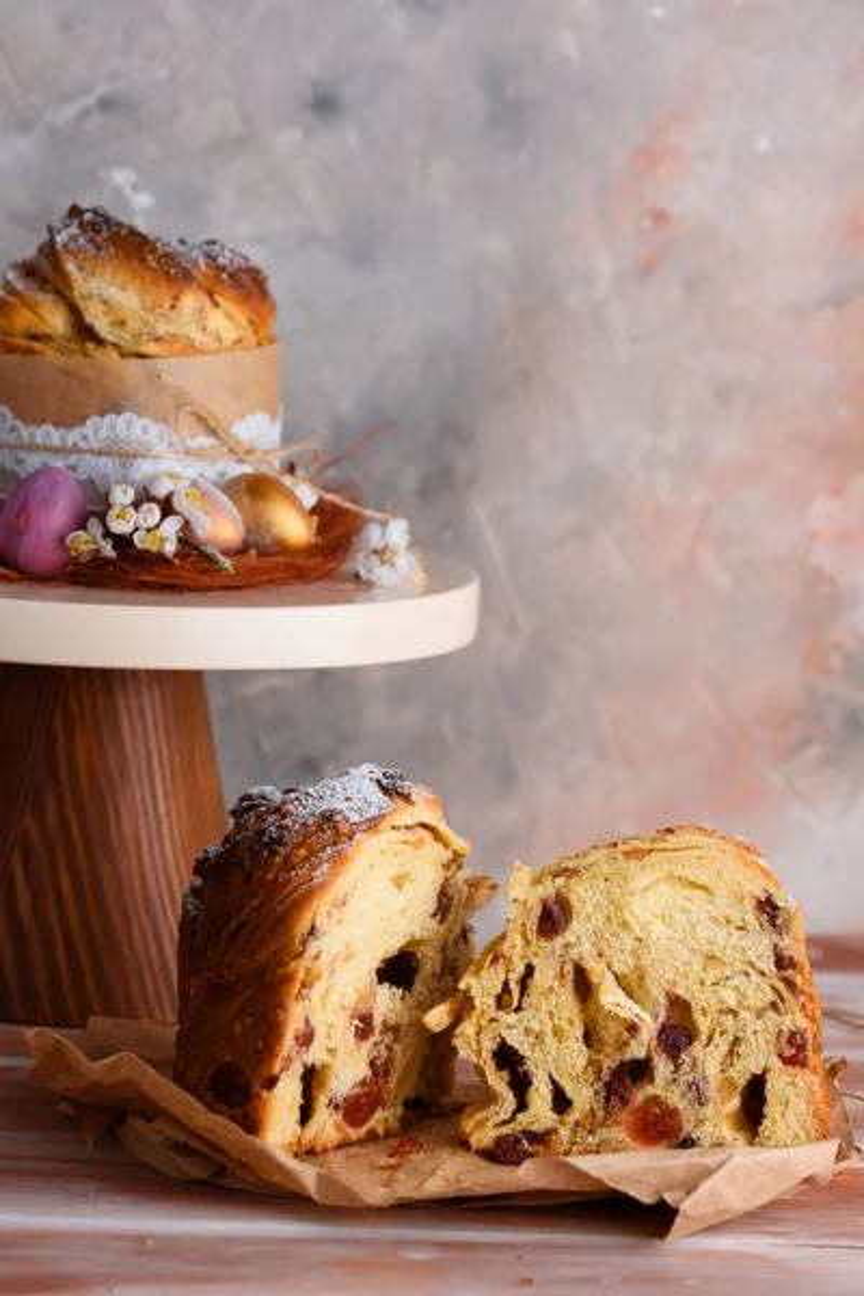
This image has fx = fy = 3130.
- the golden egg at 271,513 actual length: 3.8 cm
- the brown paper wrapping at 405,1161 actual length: 25.4 cm
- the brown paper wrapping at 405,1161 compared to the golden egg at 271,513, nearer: The brown paper wrapping
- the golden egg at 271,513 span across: 2.7 cm
